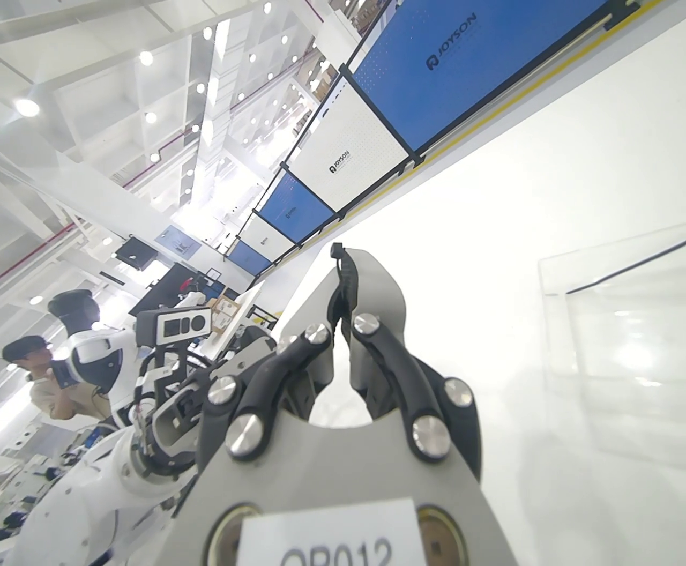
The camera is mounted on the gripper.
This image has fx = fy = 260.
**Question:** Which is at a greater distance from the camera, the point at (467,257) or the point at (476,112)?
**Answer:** The point at (476,112) is farther.

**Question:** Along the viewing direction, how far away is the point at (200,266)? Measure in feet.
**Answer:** I'd estimate 17.3ft.

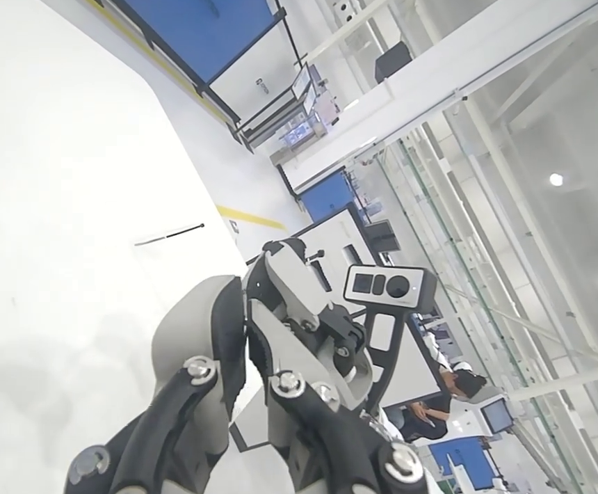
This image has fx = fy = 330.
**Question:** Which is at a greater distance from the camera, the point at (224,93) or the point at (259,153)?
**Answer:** The point at (259,153) is farther.

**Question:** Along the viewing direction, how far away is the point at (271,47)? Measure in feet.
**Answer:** I'd estimate 10.4ft.

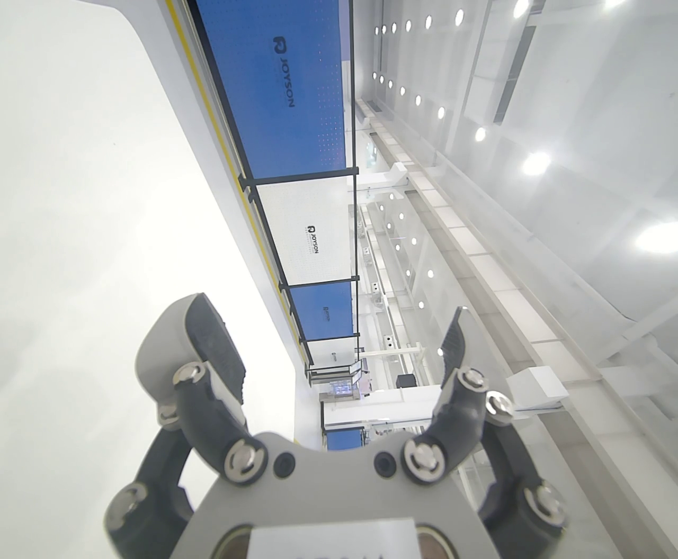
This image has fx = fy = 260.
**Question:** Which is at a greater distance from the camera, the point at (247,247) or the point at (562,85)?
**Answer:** The point at (562,85) is farther.

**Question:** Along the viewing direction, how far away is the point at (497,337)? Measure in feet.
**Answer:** I'd estimate 13.3ft.

